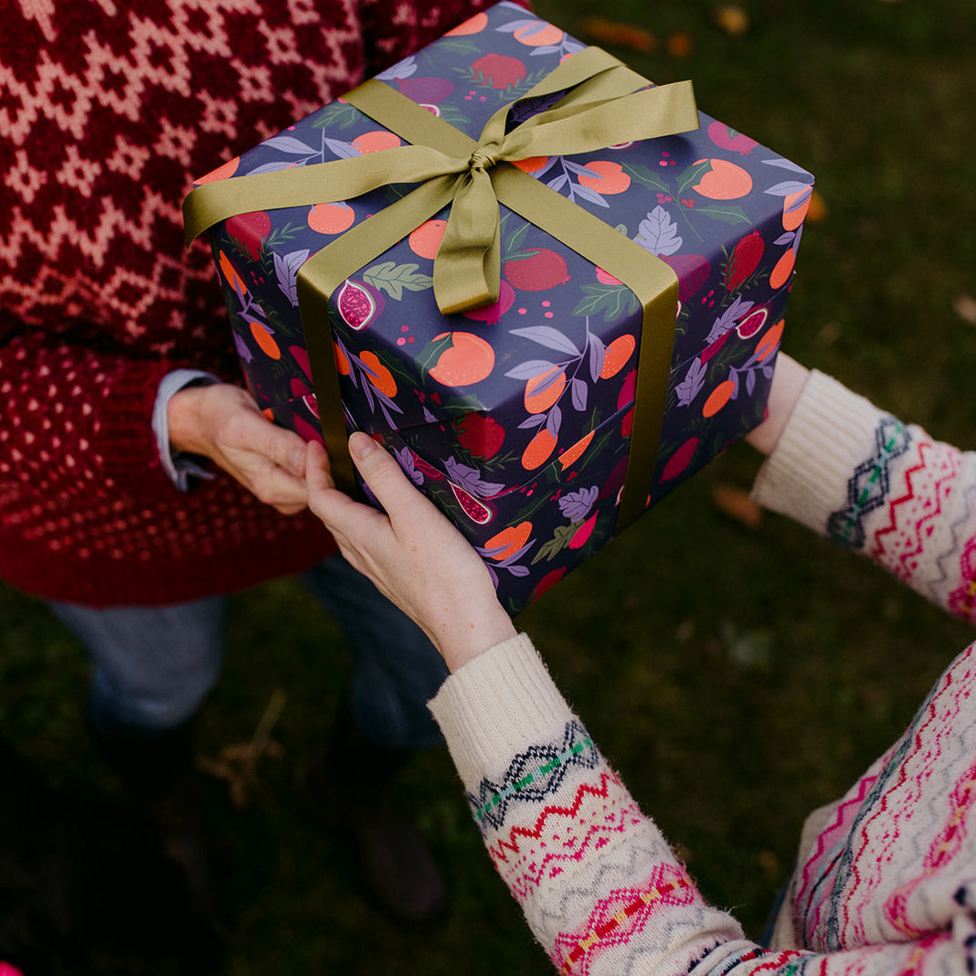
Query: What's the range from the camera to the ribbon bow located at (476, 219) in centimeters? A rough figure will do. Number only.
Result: 84
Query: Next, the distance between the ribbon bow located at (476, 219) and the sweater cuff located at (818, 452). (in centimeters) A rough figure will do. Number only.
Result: 33
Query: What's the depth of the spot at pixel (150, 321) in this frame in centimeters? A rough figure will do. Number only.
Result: 100
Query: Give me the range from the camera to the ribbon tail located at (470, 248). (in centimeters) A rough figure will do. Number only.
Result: 83
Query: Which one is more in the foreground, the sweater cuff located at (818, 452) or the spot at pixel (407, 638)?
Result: sweater cuff located at (818, 452)
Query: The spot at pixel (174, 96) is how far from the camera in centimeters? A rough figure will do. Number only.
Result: 94
